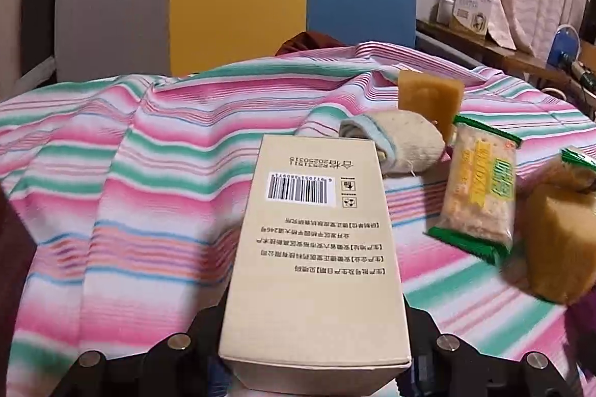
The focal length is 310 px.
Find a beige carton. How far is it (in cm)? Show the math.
Location: (314, 256)
Opposite edges: (233, 261), (399, 271)
Apparent span = sqrt((399 - 233)^2 + (271 - 261)^2) = 166 px
True span ≈ 4.9 cm
Depth = focal length * true span / apparent span = 310 * 4.9 / 166 = 9.2 cm
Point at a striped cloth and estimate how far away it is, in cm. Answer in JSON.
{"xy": [109, 199], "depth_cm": 16.0}
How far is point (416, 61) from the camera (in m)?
0.434
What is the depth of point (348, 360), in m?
0.069
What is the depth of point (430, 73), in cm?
46.2
